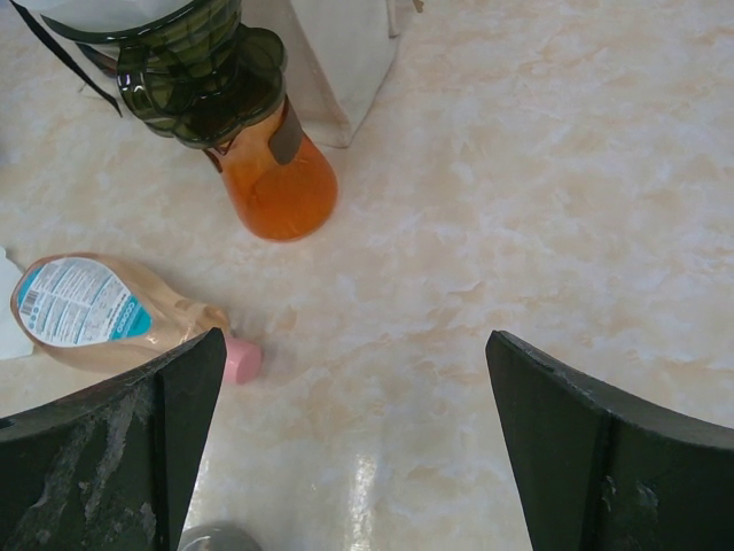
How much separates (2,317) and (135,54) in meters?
0.328

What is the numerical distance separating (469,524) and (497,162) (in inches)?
10.61

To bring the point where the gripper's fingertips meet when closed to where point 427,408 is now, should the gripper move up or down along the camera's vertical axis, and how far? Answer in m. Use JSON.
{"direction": "down", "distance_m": 0.067}

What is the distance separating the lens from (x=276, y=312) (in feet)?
1.159

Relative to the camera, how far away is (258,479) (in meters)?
0.307

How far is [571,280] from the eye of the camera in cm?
32.2

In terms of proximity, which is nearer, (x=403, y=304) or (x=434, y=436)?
(x=434, y=436)

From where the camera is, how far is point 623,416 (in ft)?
0.262

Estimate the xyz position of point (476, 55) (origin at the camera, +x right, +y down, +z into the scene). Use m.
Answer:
(0.104, -0.211, 0.422)

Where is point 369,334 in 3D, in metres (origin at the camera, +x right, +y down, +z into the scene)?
(0.002, 0.041, 0.333)

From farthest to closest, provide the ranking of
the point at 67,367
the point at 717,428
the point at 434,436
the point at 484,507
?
the point at 67,367
the point at 434,436
the point at 484,507
the point at 717,428

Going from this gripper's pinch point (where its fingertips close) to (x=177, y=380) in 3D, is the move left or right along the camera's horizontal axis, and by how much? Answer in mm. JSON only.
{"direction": "left", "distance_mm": 43}

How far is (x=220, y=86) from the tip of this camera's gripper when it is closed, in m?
0.175

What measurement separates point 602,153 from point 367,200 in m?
0.193

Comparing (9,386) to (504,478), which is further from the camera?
(9,386)

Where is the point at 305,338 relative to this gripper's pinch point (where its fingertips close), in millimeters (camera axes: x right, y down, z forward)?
(-43, 24, 192)

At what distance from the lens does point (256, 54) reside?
265mm

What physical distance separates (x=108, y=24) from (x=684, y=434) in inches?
9.27

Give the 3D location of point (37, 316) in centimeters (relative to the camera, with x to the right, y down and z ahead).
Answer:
(-24.7, 2.8, 33.3)

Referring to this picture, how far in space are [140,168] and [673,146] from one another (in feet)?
1.558

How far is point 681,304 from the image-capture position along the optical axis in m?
0.302

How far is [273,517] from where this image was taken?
295 millimetres

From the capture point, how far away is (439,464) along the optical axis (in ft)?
0.951

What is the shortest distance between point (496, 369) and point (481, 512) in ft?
0.589

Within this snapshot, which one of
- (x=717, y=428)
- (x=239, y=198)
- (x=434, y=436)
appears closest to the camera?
(x=717, y=428)

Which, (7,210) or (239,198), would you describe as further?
(7,210)

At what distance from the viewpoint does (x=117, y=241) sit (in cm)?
41.1
